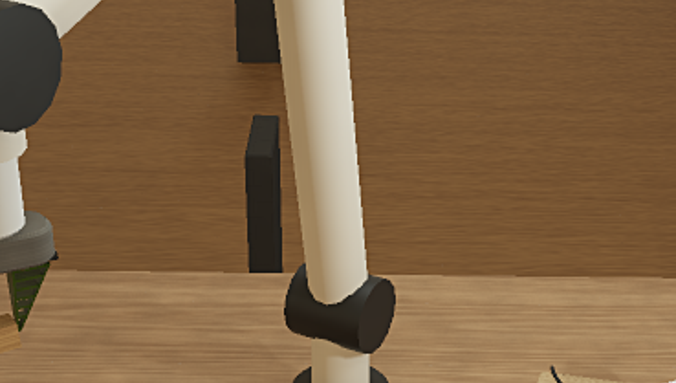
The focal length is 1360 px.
the surface at 323,321 depth	1.54 m
excess range of the surface at 290,41 relative to the surface at 2,328	0.30 m
depth at the surface at 306,182	1.45 m
camera-to-surface at 354,316 distance	1.51 m
larger camera distance the surface at 391,314 or the surface at 675,308	the surface at 675,308
Distance (the surface at 675,308, the surface at 306,182)	0.66 m
